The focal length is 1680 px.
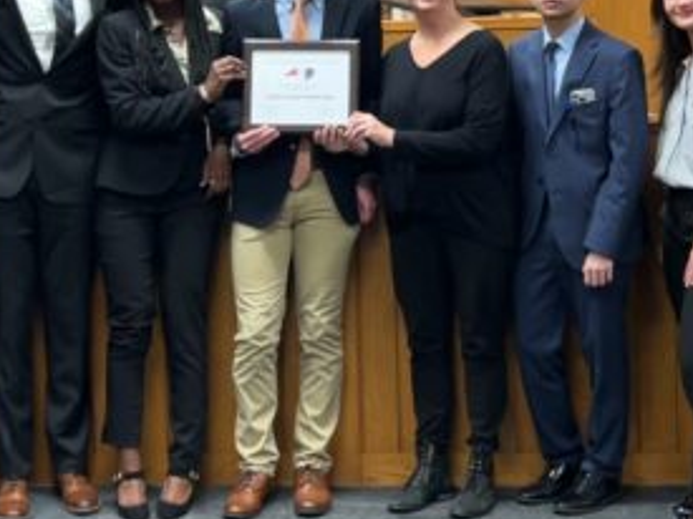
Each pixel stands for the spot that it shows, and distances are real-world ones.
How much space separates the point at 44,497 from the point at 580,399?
5.08ft

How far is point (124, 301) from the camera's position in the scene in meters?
4.60

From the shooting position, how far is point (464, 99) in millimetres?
4464

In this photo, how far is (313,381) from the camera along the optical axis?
470 cm

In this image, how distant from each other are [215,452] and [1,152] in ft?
3.48

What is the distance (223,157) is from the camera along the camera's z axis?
15.1 feet

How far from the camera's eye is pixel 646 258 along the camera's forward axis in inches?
186

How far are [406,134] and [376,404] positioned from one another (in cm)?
86

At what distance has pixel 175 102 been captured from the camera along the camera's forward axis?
14.4 ft

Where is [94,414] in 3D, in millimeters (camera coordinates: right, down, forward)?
(-717, 440, 4797)

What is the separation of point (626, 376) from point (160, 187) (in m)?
1.38

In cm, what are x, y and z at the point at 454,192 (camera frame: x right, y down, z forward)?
(29, -18, 454)

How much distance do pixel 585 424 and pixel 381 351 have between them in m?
0.61

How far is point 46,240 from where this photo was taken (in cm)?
458

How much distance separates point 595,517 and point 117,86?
1.73m

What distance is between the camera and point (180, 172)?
180 inches

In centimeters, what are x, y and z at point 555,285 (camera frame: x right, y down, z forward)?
(57, 7, 462)

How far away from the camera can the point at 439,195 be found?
455cm
